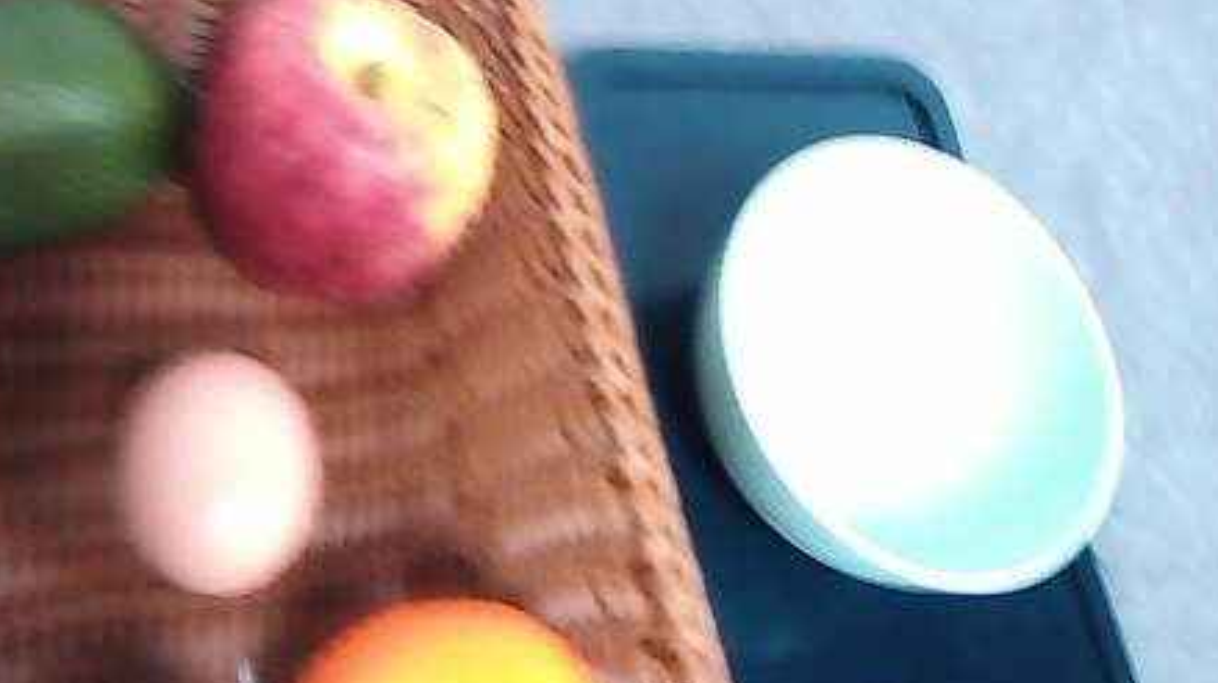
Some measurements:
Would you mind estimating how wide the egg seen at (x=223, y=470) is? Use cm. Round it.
About 4 centimeters, judging by the image.
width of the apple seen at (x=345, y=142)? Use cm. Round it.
Around 7 centimeters across.
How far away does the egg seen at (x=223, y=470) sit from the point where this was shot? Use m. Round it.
Estimated at 0.28 meters.
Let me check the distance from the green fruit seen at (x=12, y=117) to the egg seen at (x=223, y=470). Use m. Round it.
Best guess: 0.09 meters.
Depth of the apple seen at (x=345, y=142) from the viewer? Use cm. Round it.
Roughly 29 centimeters.
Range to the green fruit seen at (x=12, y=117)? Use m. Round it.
Approximately 0.27 meters.
